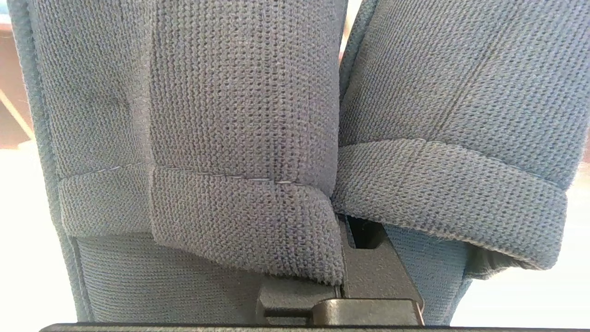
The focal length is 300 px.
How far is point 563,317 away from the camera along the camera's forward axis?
0.74m

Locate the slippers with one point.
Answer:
[239,115]

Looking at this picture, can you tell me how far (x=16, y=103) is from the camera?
0.73 metres
